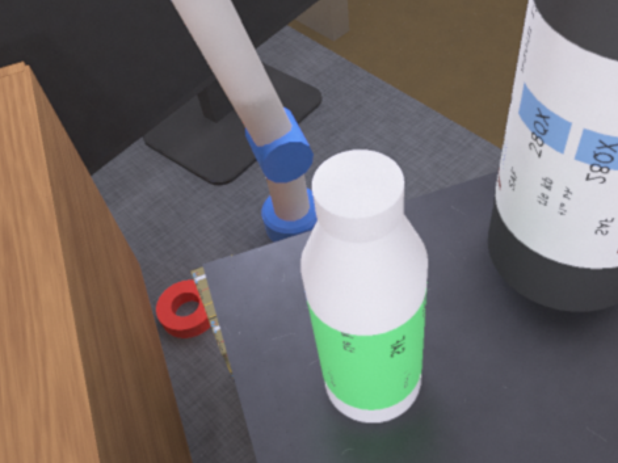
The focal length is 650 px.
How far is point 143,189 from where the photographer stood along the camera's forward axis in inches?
34.17

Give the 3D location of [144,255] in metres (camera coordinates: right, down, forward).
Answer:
(-0.198, 0.029, 0.798)

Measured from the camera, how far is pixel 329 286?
23.0 centimetres

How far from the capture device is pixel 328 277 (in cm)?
22.9

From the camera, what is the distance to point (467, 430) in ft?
0.987

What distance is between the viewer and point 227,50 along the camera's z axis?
1.860 ft

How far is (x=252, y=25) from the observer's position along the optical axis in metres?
0.870

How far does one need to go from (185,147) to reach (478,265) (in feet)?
2.003

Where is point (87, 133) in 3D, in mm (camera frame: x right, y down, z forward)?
(-247, -109, 744)

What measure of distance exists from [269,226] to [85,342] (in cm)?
37.7

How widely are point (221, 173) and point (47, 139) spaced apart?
0.341m

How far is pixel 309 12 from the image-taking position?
215.0 cm

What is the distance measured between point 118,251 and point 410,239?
49.6 centimetres

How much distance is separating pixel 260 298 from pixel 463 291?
11.2 cm

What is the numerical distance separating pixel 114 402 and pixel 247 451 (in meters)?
0.243

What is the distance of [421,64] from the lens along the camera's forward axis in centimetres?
202.5

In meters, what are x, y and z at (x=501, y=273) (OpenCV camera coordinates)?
(0.106, 0.023, 0.350)

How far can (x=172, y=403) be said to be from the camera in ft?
2.111
